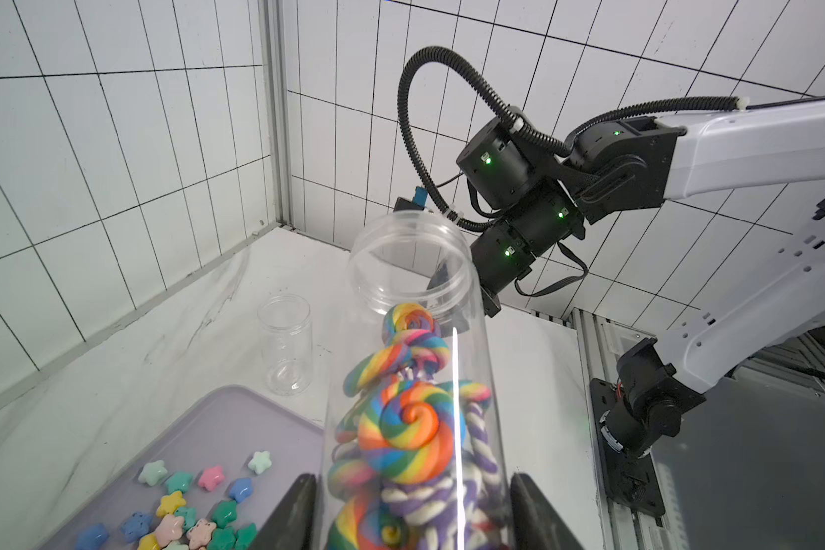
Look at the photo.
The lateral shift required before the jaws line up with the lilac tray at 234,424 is two hundred thirteen millimetres left.
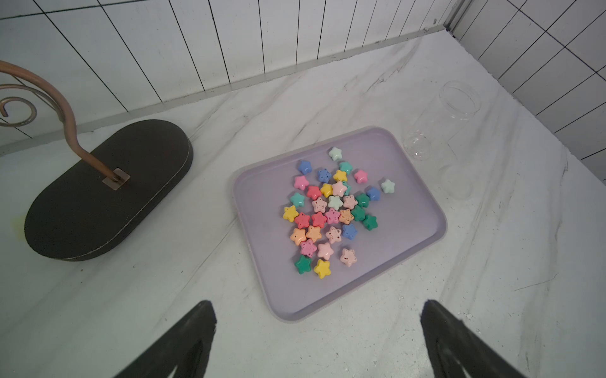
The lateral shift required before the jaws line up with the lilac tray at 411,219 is one hundred sixty millimetres right.
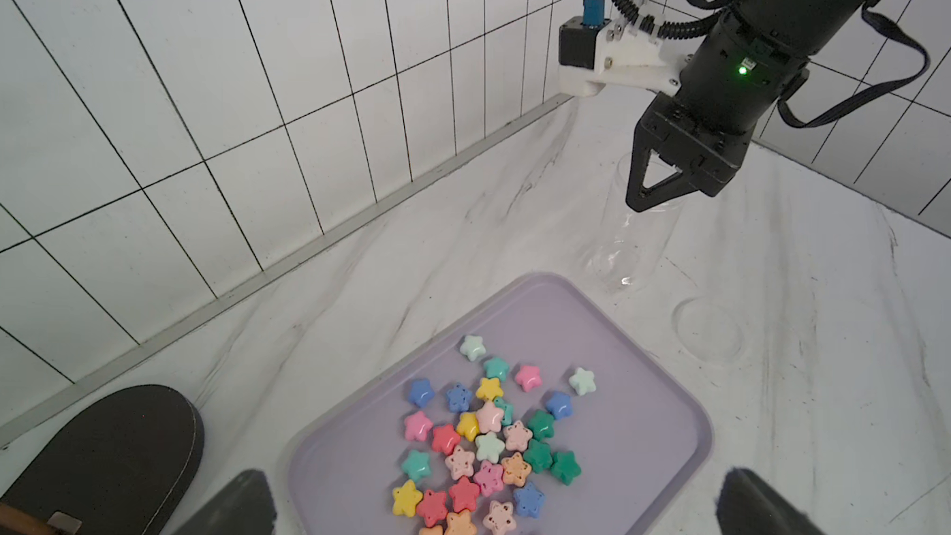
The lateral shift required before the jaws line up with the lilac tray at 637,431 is one hundred twenty-seven millimetres right.
